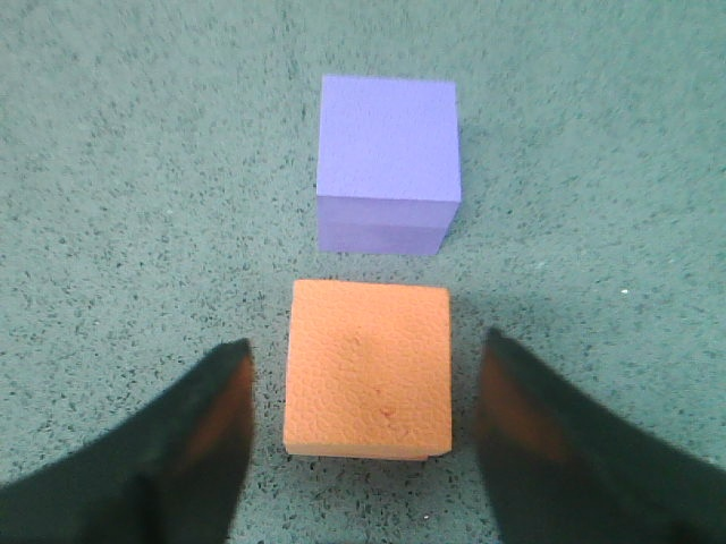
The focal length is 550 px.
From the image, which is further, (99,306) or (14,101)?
(14,101)

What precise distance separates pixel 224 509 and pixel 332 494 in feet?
0.51

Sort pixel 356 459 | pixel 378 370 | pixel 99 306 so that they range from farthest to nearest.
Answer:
1. pixel 99 306
2. pixel 356 459
3. pixel 378 370

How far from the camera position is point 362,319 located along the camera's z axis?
208 millimetres

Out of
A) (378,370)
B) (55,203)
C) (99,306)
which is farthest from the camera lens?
(55,203)

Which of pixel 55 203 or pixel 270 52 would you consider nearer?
pixel 55 203

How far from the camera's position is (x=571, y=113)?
32.7cm

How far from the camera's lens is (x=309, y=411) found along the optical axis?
194 millimetres

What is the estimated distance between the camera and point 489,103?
326 millimetres

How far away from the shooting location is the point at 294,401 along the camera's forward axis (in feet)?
0.64

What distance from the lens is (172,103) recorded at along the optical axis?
31.5 cm

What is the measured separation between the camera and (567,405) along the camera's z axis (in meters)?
0.09

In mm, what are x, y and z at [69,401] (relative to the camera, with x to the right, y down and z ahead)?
(-131, 69, 249)

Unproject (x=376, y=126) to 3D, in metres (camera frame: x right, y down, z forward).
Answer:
(0.005, -0.053, 0.243)

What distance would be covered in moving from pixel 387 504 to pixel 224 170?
184mm

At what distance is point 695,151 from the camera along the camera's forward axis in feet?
1.05

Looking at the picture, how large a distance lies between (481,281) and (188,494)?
0.717 feet

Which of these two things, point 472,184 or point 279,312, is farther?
point 472,184

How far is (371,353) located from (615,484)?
0.14 meters

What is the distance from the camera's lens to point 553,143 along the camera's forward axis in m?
0.32

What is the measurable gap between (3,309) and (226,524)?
220 mm

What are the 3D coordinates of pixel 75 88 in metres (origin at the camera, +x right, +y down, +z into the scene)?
(-0.162, -0.089, 0.315)

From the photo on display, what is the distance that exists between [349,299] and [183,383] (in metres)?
0.12
